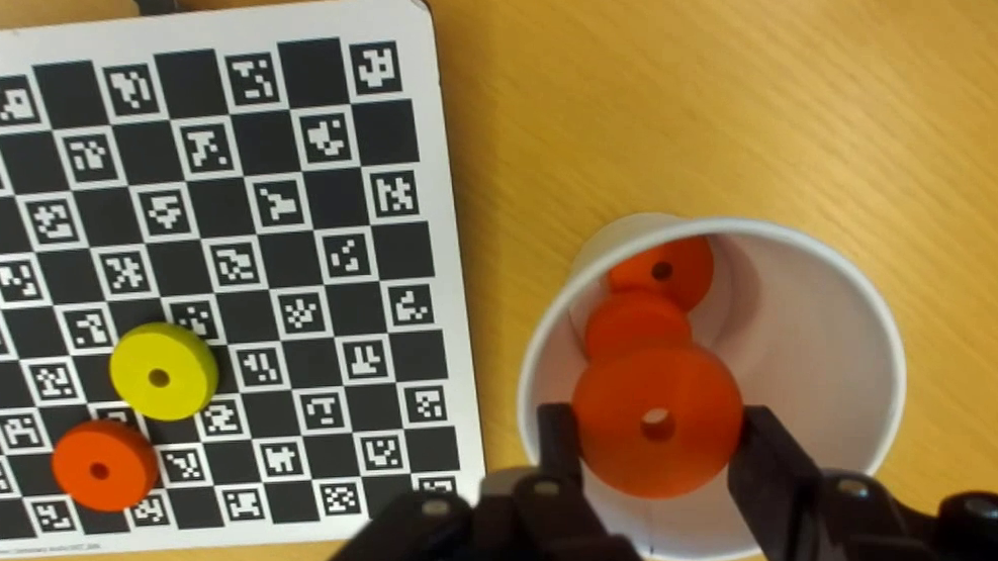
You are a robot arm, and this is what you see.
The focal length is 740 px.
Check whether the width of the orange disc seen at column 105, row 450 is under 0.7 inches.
No
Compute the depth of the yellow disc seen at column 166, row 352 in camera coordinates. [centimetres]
About 26.4 centimetres
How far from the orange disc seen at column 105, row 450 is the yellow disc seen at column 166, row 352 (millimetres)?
About 51 millimetres
